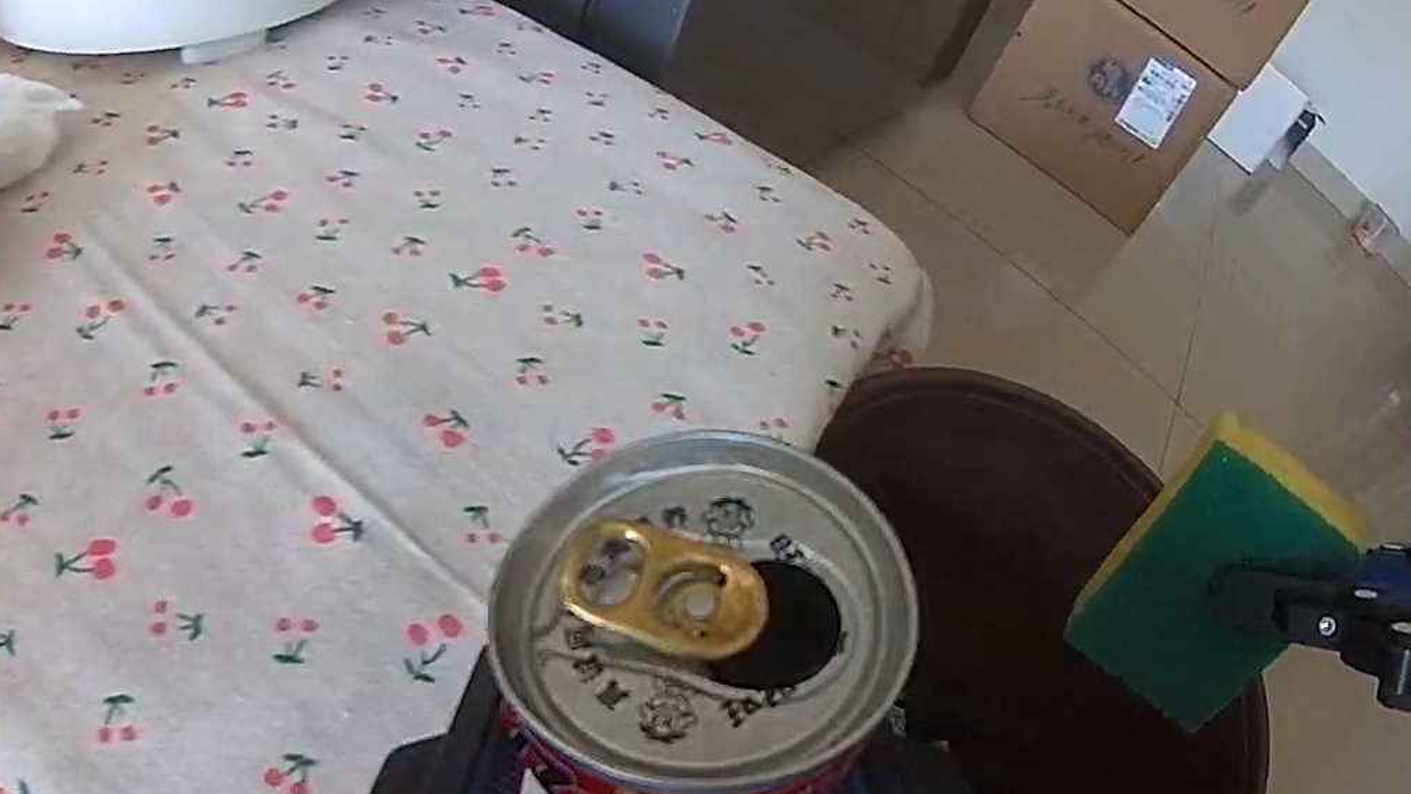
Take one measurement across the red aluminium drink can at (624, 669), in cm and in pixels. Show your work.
True size ~ 4.4 cm
Opposite edges: (488, 632), (868, 736)
Size in pixels = sqrt((868 - 488)**2 + (736 - 632)**2) = 394 px
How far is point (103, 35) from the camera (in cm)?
27.6
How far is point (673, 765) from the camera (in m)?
0.085
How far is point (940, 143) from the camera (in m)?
1.102
